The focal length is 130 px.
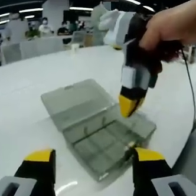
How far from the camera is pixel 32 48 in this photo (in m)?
1.000

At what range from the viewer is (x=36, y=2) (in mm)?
3159

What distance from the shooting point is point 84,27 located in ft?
11.772

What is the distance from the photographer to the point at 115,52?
1.132 meters

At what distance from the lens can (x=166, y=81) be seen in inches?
22.53

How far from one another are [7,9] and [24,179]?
17.580 ft

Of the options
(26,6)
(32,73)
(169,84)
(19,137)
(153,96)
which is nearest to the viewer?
(19,137)

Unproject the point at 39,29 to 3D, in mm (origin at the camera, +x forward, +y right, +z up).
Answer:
(2778, -1566, 1875)

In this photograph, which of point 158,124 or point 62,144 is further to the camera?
point 158,124

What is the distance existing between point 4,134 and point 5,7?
17.098 feet

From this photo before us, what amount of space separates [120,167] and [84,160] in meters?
0.071

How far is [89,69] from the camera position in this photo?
2.225 ft

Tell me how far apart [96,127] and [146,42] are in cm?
21.1

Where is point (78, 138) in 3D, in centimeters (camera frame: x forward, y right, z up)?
(26.3, -4.3, -8.9)

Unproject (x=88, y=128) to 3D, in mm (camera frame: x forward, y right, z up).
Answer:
(275, -20, -68)

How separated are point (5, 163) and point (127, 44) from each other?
1.077 ft

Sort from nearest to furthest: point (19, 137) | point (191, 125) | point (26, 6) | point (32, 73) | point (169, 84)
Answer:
point (19, 137)
point (191, 125)
point (169, 84)
point (32, 73)
point (26, 6)

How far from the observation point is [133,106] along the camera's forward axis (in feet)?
0.698

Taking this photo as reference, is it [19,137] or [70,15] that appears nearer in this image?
[19,137]

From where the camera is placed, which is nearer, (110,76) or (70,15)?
(110,76)

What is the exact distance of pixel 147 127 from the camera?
0.260 meters

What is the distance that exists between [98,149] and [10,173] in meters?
0.196

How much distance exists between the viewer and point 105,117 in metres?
0.299
